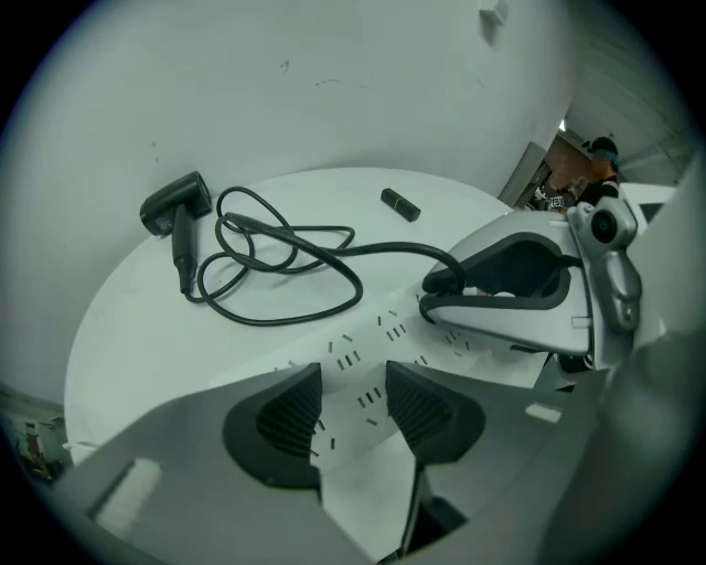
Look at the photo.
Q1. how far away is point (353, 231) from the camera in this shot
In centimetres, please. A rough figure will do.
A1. 21 centimetres

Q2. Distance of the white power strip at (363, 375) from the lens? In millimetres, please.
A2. 122 millimetres

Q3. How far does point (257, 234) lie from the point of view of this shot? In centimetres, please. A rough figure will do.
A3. 21 centimetres

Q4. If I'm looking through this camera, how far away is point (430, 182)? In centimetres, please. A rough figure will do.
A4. 34 centimetres

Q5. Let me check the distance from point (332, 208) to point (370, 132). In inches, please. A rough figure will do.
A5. 10 inches

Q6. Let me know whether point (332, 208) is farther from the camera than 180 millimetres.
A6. yes

